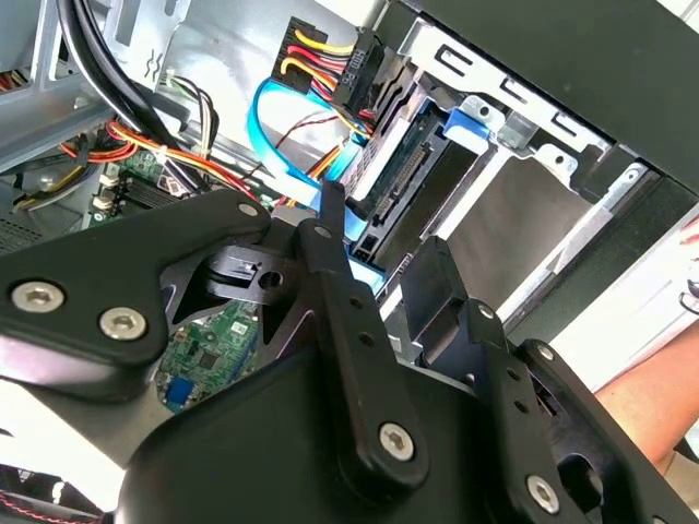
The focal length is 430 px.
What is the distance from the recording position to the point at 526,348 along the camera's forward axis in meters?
0.12

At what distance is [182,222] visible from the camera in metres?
0.09

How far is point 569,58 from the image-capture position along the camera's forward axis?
0.429 ft

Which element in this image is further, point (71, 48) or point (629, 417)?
point (629, 417)

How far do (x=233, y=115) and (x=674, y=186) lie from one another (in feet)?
0.88

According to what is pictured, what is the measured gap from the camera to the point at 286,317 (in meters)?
0.10

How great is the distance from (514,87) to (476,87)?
0.040 ft

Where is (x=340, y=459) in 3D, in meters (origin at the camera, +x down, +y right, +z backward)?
(0.030, -0.001, -0.065)

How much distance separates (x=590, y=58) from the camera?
0.428 ft

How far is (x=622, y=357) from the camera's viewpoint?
42.6 cm

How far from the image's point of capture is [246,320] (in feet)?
1.27

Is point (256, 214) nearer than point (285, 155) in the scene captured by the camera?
Yes

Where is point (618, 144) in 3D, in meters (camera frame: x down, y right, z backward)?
(-0.040, 0.094, -0.148)

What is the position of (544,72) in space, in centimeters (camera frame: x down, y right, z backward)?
(-5.8, 6.1, -13.3)

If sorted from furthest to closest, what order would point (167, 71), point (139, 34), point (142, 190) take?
1. point (142, 190)
2. point (167, 71)
3. point (139, 34)

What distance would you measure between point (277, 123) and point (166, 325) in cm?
26.9

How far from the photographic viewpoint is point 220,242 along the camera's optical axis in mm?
96

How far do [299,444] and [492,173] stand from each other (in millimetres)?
139

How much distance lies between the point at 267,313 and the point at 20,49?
0.826 ft

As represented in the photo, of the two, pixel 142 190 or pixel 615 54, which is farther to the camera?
pixel 142 190

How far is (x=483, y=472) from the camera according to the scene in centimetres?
7.5

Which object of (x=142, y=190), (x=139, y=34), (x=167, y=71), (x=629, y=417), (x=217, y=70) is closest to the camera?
(x=139, y=34)
